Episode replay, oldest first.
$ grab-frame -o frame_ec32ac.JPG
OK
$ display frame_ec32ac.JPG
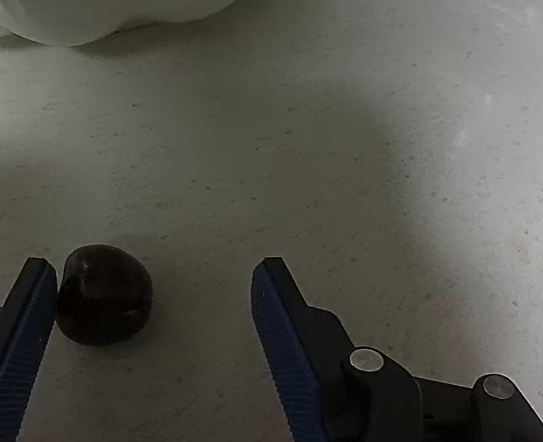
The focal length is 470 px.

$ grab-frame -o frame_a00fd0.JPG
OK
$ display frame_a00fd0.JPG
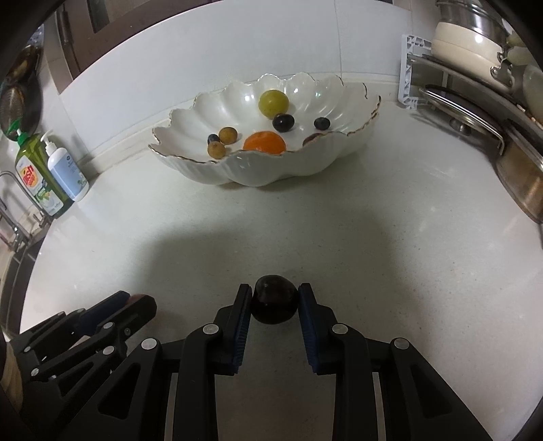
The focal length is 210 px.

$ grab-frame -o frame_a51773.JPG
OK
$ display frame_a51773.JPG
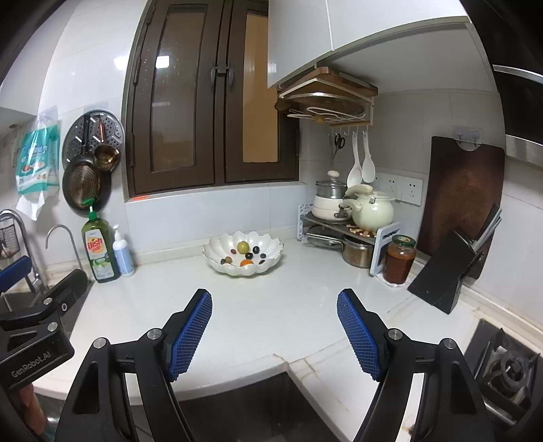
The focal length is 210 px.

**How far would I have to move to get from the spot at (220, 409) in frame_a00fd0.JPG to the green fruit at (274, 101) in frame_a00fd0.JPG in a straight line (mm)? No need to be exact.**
approximately 357 millimetres

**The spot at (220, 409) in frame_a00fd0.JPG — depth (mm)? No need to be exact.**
approximately 98 millimetres

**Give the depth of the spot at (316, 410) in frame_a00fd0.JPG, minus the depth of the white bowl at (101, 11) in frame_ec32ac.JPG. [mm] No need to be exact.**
-45 millimetres

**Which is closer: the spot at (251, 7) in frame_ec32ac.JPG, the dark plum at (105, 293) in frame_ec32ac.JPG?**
the dark plum at (105, 293) in frame_ec32ac.JPG

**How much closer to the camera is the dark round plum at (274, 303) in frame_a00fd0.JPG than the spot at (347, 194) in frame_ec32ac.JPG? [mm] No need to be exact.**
60 millimetres

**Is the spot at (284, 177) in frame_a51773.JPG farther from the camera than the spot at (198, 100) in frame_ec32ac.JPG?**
yes

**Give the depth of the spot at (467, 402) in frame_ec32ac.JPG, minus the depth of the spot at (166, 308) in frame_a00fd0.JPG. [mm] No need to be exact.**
-65 millimetres

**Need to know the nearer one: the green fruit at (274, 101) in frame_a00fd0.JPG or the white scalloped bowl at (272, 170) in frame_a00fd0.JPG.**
the white scalloped bowl

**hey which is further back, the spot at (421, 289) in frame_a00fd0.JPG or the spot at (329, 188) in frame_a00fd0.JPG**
the spot at (329, 188) in frame_a00fd0.JPG

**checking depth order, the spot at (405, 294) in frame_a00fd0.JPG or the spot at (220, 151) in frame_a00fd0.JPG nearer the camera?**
the spot at (405, 294) in frame_a00fd0.JPG

